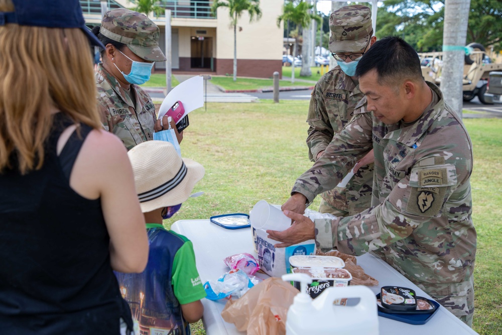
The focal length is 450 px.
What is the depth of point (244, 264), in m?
1.796
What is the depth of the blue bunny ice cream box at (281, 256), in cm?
172.9
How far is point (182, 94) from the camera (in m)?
2.672
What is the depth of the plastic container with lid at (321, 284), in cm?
141.6
